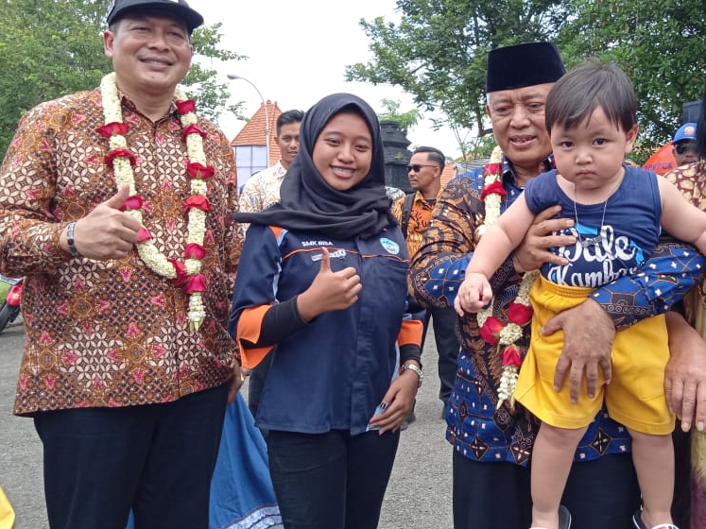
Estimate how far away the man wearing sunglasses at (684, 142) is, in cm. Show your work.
Opposite edges: (684, 123), (685, 165)
True span ~ 31.4 cm
Span in the image = sqrt((685 - 684)**2 + (165 - 123)**2) = 42 px
Focal length ~ 680 px
Depth = focal length * true span / span in the image = 680 * 31.4 / 42 = 508.4 cm
